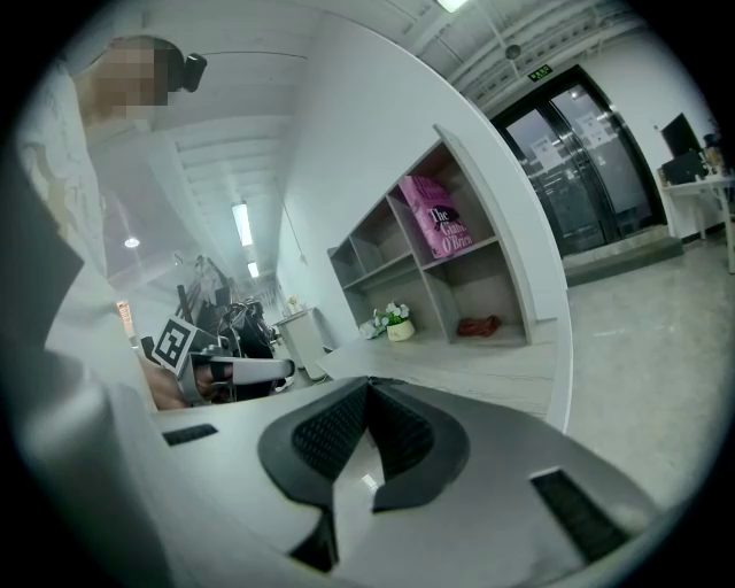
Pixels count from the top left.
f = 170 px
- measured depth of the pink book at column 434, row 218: 0.431 m
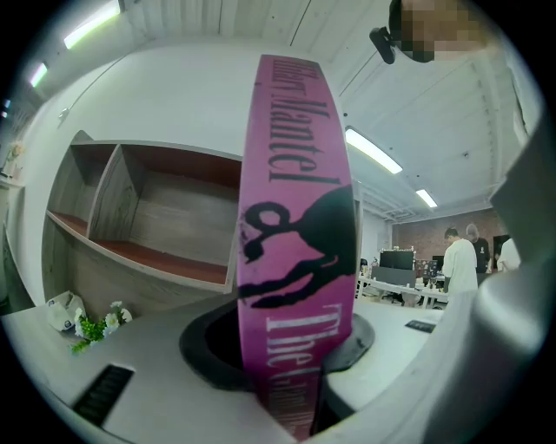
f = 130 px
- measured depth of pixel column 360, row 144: 1.322 m
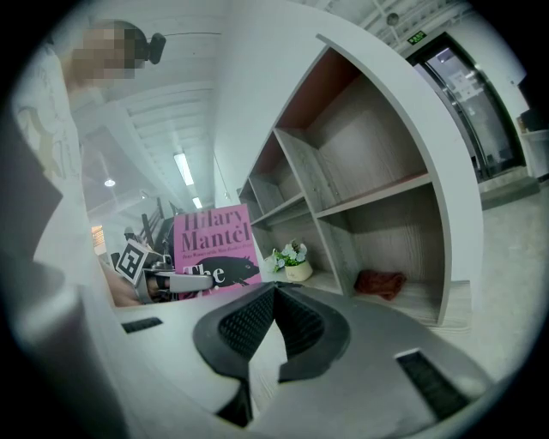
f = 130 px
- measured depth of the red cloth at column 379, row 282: 0.280 m
